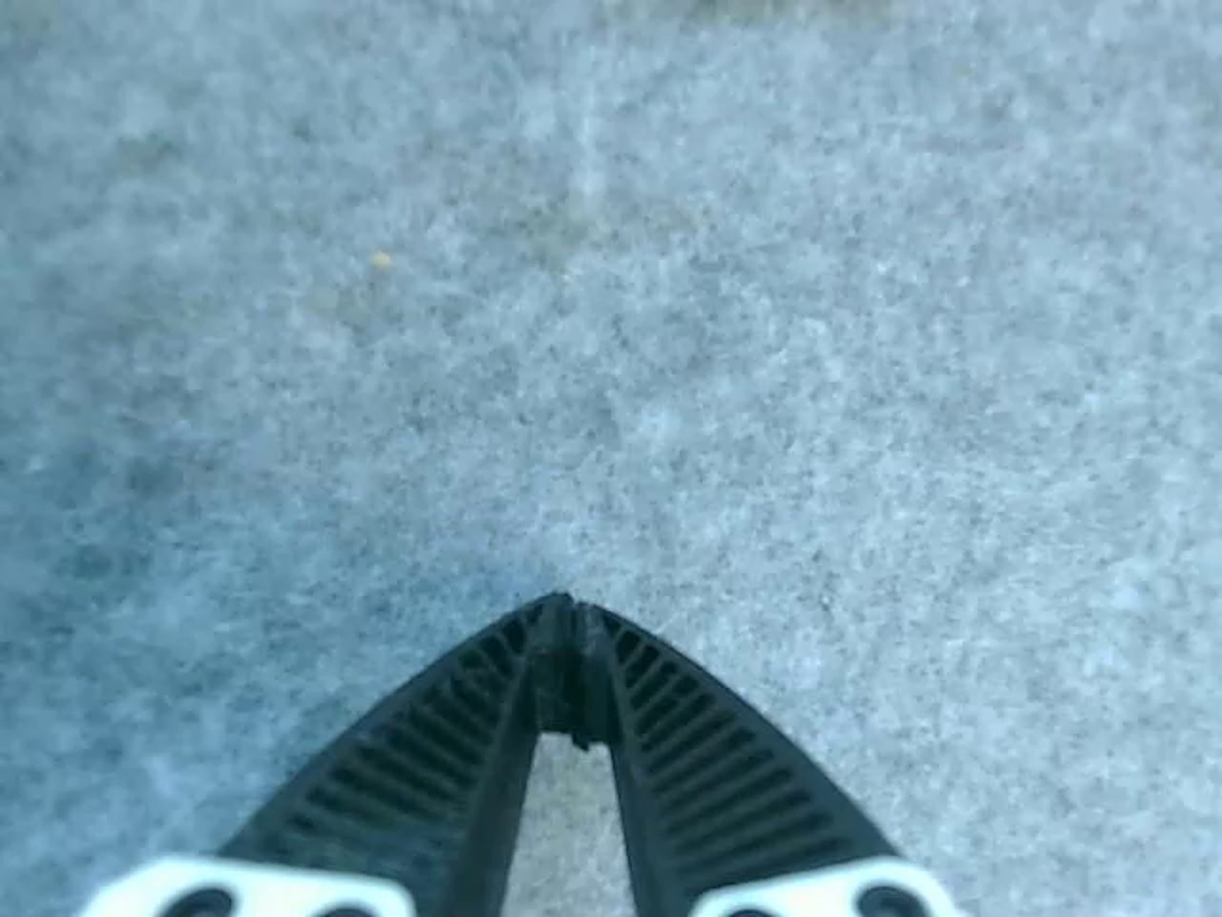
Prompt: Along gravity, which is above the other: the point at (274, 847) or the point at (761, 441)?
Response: It's the point at (274, 847).

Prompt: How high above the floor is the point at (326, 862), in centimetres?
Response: Its height is 4.5cm.

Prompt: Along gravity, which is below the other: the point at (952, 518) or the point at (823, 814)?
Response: The point at (952, 518) is lower.

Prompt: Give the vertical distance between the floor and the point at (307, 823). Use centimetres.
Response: It's 4.0cm up.

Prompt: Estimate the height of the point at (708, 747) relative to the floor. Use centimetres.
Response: Its height is 3.5cm.

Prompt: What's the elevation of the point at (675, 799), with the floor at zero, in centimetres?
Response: Its height is 4.0cm.

